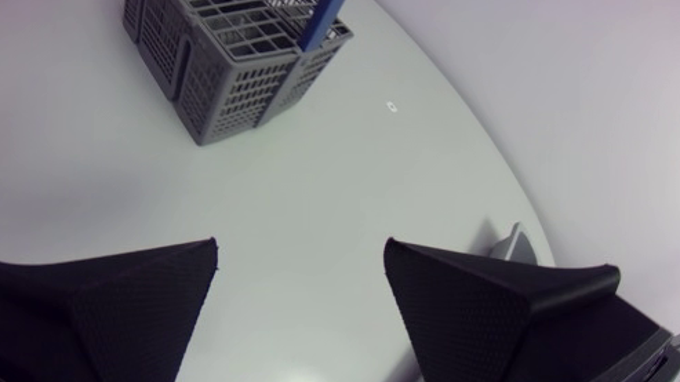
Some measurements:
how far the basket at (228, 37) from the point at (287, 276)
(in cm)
20.7 cm

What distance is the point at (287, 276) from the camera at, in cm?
27.4 cm

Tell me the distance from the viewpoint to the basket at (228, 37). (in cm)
19.9 cm

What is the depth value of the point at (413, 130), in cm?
47.9 cm

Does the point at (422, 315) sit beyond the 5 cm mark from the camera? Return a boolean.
True

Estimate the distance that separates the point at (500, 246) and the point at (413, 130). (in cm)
23.0 cm

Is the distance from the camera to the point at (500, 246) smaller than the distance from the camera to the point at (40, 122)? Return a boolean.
False

